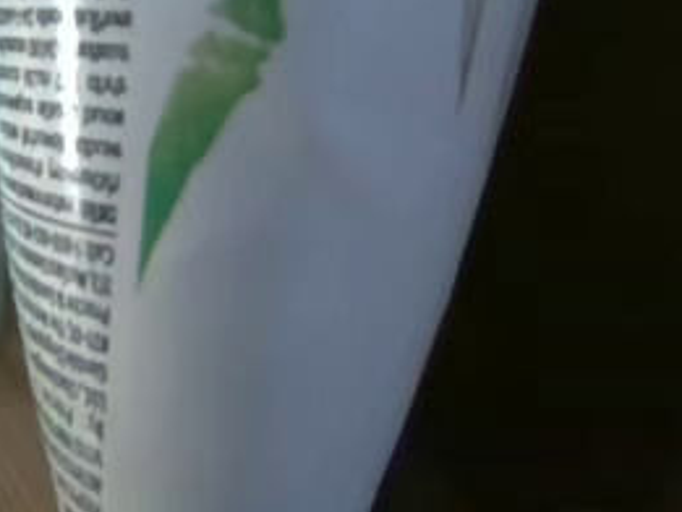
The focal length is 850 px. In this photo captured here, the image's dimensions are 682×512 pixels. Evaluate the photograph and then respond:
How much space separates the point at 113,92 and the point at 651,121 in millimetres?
59

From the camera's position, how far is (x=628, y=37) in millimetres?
92

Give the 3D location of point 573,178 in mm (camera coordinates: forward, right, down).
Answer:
(96, 24, -8)

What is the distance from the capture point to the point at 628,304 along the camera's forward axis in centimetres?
9.6

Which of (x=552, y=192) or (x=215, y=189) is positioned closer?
(x=215, y=189)

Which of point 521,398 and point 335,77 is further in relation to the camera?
point 521,398

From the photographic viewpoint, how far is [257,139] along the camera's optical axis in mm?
56

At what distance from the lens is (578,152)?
9.6 cm

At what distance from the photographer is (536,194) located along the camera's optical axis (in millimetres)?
98

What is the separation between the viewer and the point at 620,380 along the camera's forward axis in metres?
0.098

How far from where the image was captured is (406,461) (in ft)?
0.361

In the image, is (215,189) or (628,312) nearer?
(215,189)

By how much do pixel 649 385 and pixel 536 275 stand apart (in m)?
0.016

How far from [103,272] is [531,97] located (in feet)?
0.184

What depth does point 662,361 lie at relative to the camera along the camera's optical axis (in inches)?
3.77

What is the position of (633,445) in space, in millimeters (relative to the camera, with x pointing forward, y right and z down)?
(98, 31, 20)

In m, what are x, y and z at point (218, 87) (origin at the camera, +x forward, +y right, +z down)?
(0.055, -0.008, -0.011)

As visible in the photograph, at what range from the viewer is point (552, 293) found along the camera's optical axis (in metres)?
0.099

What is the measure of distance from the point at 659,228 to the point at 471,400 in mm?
29

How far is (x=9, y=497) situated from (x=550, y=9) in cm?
11.6

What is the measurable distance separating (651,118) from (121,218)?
59 millimetres
